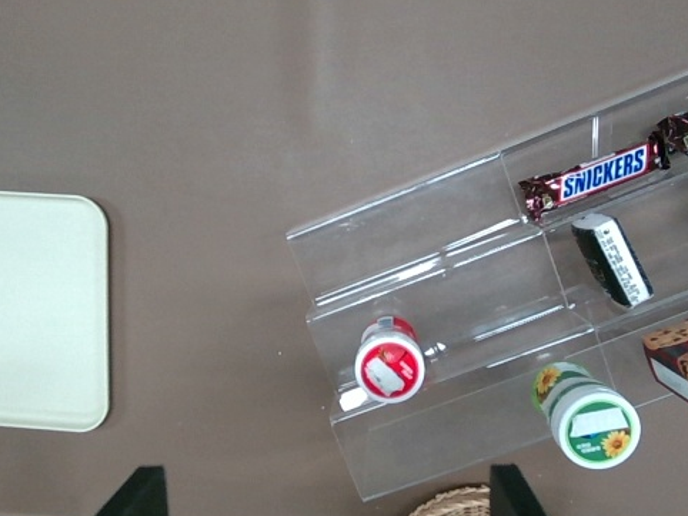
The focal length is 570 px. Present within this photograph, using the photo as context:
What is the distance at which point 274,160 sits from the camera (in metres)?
0.563

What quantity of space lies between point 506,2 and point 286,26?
0.673 feet

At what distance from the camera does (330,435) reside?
58.6cm

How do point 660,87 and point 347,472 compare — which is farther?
point 347,472

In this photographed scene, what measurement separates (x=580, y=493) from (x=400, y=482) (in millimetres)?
222

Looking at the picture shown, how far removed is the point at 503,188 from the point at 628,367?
7.72 inches

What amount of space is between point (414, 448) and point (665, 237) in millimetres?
312

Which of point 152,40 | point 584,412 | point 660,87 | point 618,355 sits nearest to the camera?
point 584,412

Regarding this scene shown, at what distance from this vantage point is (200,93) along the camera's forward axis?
0.564 m

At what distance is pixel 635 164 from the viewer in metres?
0.459

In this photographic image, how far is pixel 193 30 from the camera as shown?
0.558 m

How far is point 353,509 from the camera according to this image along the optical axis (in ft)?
1.949

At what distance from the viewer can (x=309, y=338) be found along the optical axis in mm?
579

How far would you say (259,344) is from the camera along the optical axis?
0.585 m

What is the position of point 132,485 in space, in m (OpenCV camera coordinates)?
(-0.048, 0.052, 0.130)

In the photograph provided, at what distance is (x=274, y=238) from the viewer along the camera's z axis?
571 mm

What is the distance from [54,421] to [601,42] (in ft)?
2.198

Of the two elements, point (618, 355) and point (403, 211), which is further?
point (403, 211)

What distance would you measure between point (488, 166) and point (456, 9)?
0.147 meters

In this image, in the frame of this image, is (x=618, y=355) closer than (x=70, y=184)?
Yes

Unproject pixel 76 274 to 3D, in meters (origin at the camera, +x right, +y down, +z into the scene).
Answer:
(-0.275, 0.017, 0.598)

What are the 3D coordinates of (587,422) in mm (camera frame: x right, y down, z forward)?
(146, 99, 331)

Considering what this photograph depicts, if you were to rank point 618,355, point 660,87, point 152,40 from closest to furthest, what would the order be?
point 618,355 < point 660,87 < point 152,40
